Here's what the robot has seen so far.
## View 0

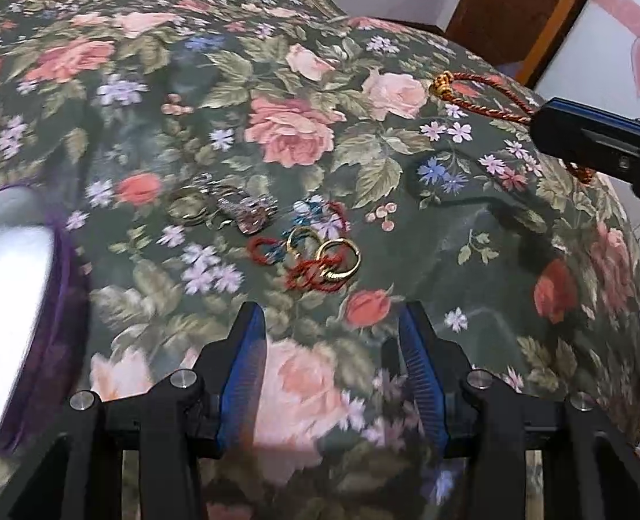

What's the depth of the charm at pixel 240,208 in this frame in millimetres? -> 169
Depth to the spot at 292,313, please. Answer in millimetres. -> 149
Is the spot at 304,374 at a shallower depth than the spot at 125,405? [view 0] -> No.
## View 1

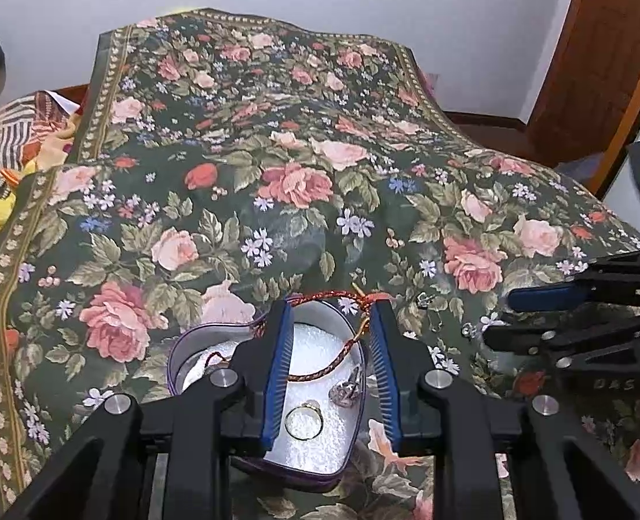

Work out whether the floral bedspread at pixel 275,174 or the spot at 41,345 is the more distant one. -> floral bedspread at pixel 275,174
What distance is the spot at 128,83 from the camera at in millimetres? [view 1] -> 465
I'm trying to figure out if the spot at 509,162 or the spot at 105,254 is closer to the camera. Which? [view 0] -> spot at 105,254
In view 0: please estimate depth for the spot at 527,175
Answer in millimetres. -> 155
